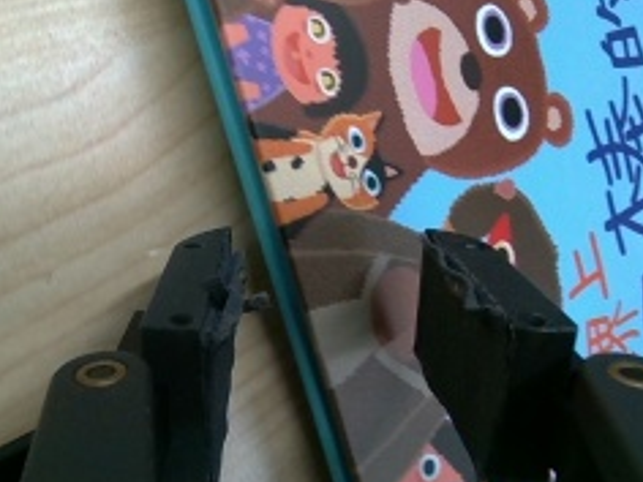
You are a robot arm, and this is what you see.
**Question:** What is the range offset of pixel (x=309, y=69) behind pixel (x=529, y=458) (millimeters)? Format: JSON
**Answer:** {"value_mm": 28}

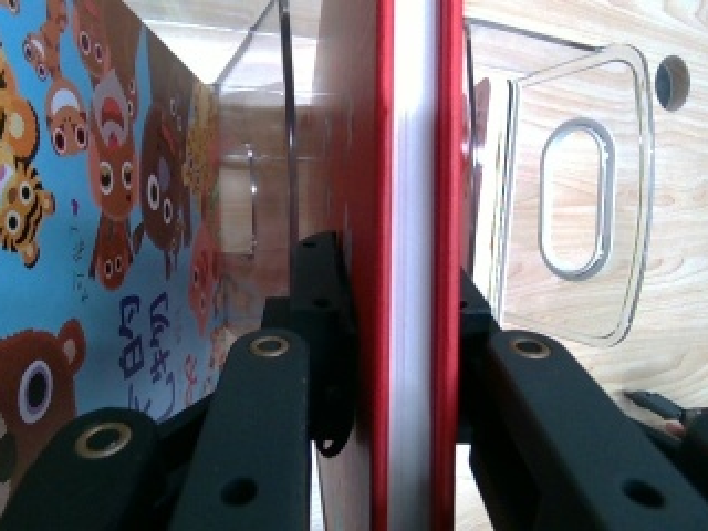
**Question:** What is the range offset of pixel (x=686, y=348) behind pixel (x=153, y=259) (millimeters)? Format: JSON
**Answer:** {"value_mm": 352}

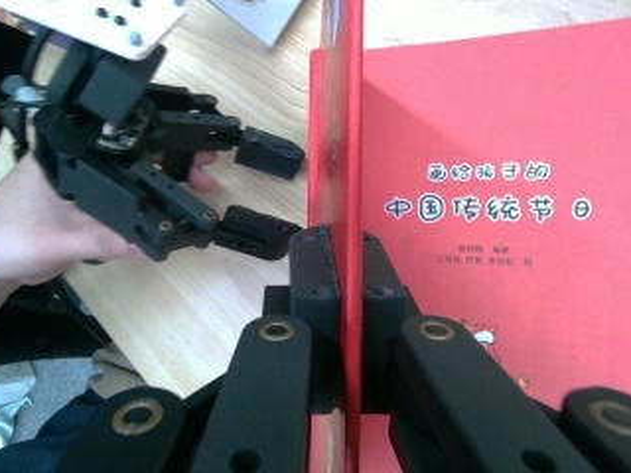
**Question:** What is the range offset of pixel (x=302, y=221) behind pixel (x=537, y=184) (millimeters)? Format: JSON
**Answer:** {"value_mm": 83}

